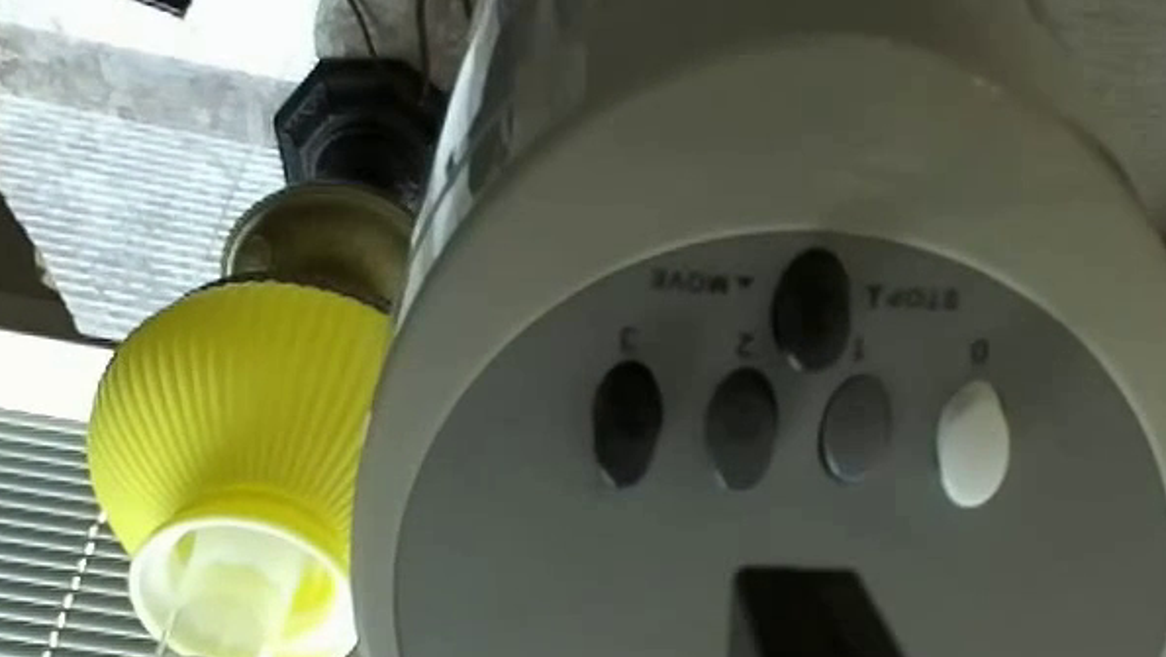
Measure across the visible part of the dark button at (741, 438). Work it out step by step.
True span ≈ 1.9 cm
Edges: (741, 369), (741, 489)
Apparent span = 489 − 369 = 120 px
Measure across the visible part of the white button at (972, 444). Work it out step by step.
True span ≈ 1.9 cm
Edges: (972, 381), (972, 506)
Apparent span = 506 − 381 = 125 px
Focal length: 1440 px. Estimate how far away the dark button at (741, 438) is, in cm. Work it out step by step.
Depth = focal length × true span ÷ apparent span = 1440 × 1.9 ÷ 120 = 22.8 cm
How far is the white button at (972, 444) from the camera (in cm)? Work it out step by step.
Depth = focal length × true span ÷ apparent span = 1440 × 1.9 ÷ 125 = 21.9 cm
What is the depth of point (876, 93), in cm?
20.7
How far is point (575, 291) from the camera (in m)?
0.22
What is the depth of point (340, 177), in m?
0.94
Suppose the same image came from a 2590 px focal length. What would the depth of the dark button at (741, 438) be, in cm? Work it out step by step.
Depth = focal length × true span ÷ apparent span = 2590 × 1.9 ÷ 120 = 41.0 cm
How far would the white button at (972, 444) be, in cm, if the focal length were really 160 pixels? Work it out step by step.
Depth = focal length × true span ÷ apparent span = 160 × 1.9 ÷ 125 = 2.4 cm
